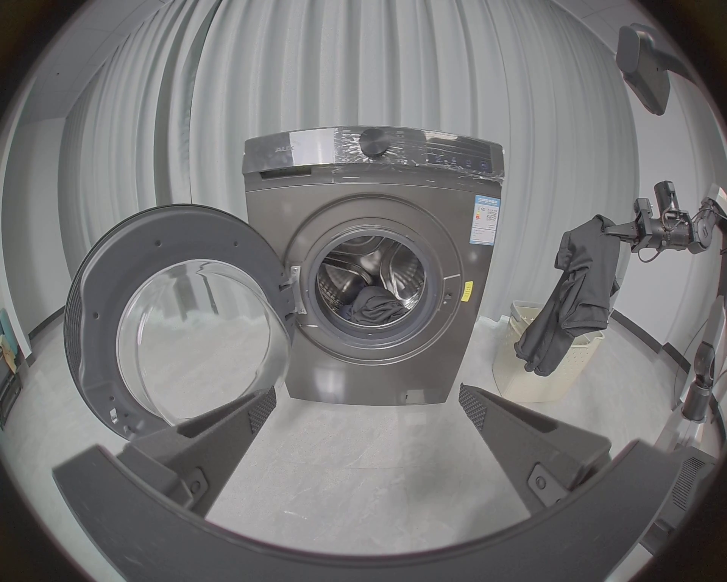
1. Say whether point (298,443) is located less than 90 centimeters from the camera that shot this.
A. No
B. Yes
B
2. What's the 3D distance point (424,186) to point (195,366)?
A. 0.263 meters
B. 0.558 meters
B
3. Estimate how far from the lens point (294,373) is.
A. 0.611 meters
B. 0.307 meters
A
